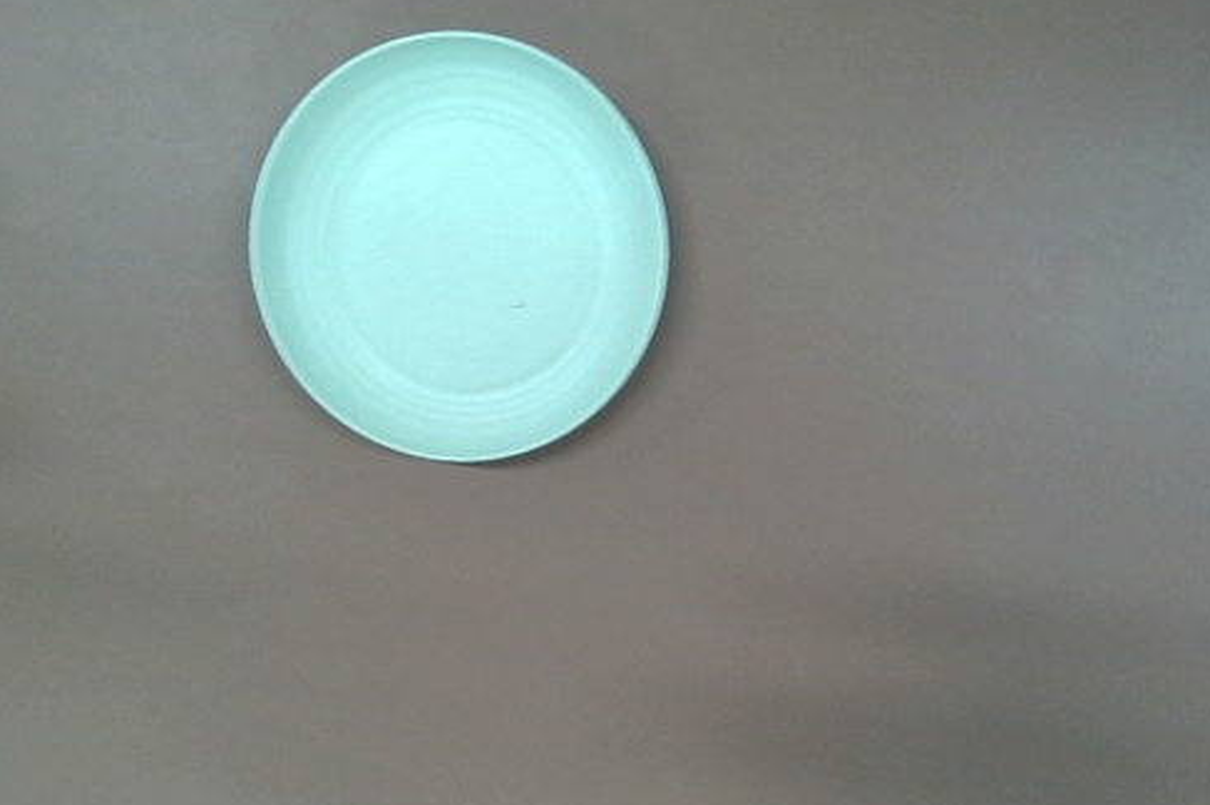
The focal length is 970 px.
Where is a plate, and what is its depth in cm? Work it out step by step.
Pixel: (458, 237)
Edges: (458, 33), (458, 460)
Span in the image = 460 - 33 = 427 px
Real span ≈ 22.9 cm
Distance = focal length * real span / span in the image = 970 * 22.9 / 427 = 52.0 cm
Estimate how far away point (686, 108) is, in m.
0.525
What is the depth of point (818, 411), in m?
0.555
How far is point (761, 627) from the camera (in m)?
0.582
